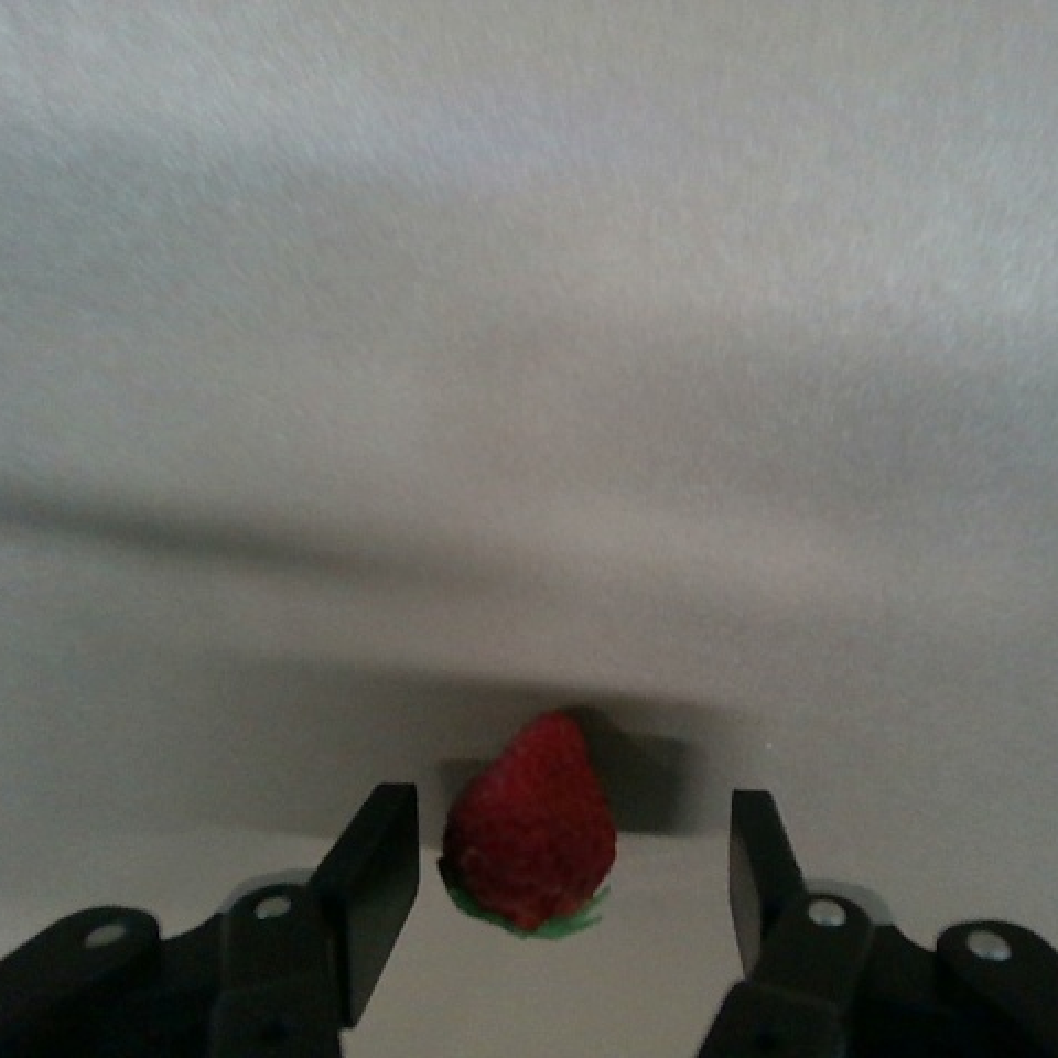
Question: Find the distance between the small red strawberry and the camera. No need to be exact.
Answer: 0.14 m

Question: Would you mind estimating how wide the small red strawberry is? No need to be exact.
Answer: 0.03 m

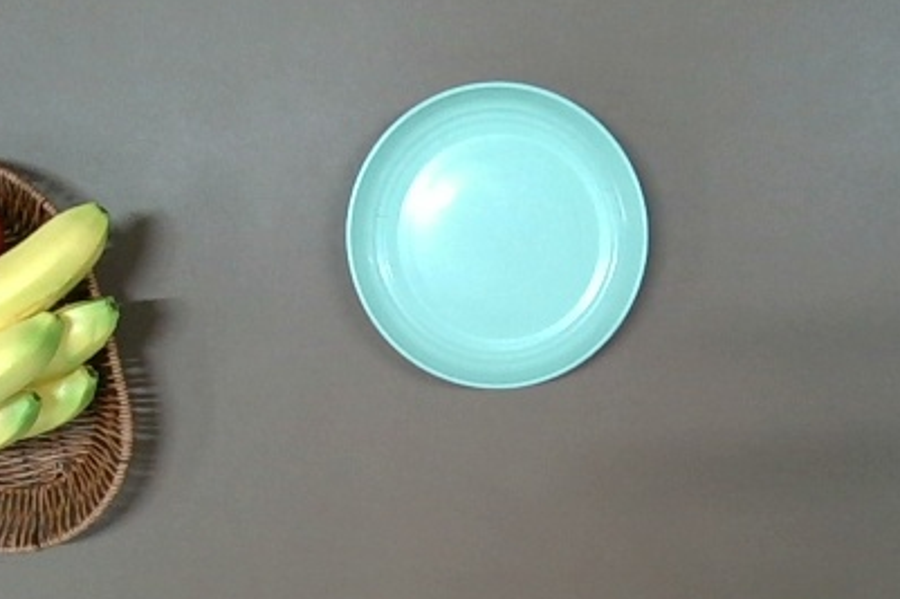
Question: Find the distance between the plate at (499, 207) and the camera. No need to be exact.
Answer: 0.59 m

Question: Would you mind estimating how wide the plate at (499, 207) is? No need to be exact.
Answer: 0.20 m

